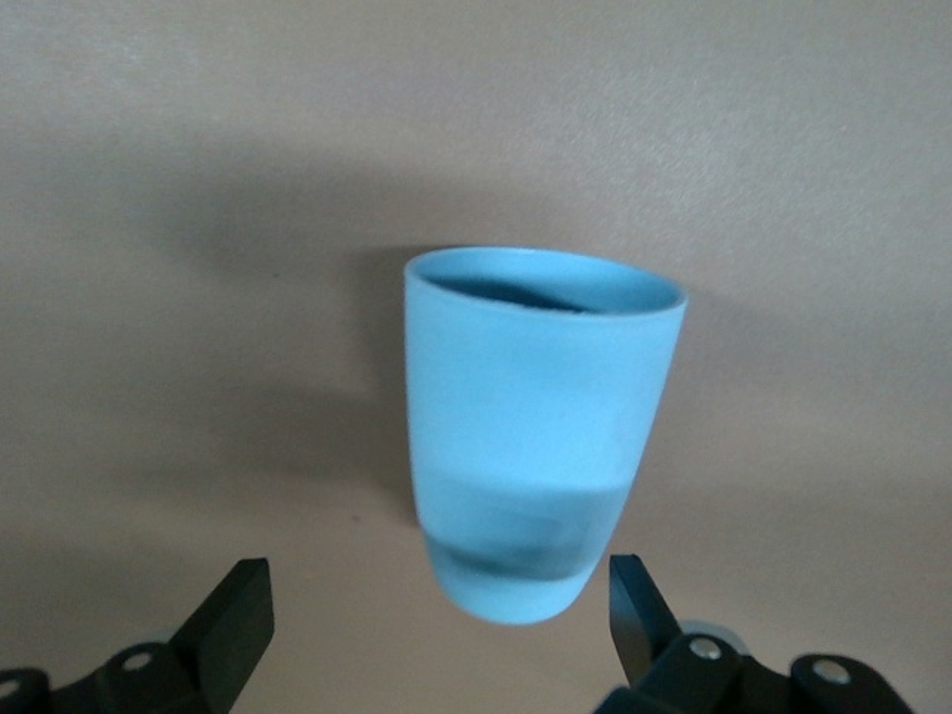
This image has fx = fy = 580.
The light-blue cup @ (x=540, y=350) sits 0.070 m from the gripper's fingertips.
